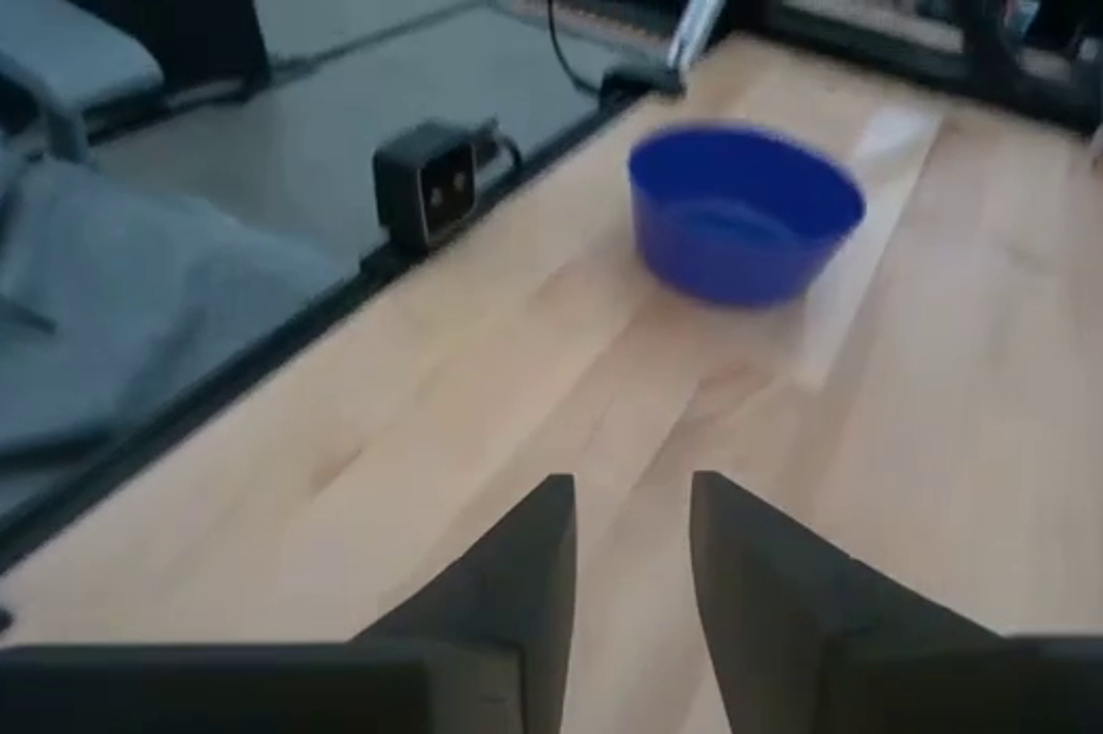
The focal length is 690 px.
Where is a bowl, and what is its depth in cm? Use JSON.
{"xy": [745, 203], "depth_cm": 39.3}
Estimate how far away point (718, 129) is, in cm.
37.6
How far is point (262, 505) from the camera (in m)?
0.237
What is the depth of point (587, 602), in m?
0.224
